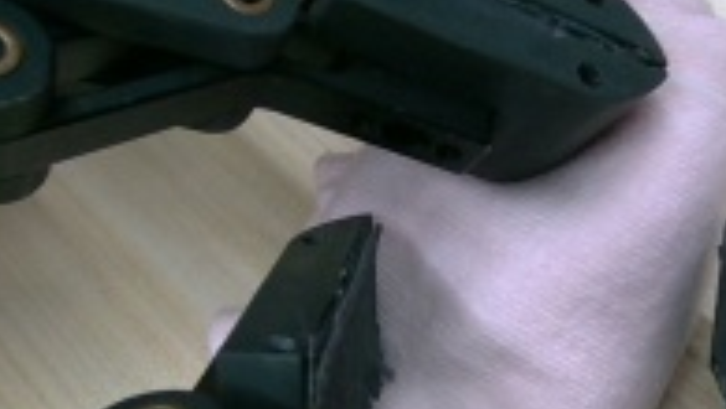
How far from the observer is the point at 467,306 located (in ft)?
0.28

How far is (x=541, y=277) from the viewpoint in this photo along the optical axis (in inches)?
3.30

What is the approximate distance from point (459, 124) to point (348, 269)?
0.02m

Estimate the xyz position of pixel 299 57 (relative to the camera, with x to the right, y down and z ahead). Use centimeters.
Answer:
(-0.6, -1.5, 8.3)

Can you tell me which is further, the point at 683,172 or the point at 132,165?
the point at 132,165

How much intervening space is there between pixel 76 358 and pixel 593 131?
0.10m

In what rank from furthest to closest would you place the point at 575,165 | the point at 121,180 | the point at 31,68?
the point at 121,180
the point at 575,165
the point at 31,68

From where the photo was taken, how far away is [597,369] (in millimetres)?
83

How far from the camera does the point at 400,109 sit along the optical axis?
8.6 cm

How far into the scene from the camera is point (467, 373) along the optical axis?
0.09 m

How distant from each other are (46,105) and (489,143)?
0.145ft

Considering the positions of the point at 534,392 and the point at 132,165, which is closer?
the point at 534,392

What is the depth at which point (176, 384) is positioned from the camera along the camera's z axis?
0.14 metres

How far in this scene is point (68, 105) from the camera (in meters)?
0.07

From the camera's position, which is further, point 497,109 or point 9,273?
point 9,273

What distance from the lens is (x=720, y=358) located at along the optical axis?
0.08 meters

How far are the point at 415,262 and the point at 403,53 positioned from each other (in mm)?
24

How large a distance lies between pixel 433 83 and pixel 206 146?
0.07m

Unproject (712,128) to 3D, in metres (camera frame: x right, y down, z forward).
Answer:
(0.038, -0.008, 0.084)

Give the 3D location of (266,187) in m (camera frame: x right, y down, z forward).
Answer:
(-0.016, -0.003, 0.145)

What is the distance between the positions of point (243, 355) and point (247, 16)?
0.03m

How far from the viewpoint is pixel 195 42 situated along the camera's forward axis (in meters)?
0.07

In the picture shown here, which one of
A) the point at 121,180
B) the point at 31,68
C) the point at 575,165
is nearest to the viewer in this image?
the point at 31,68
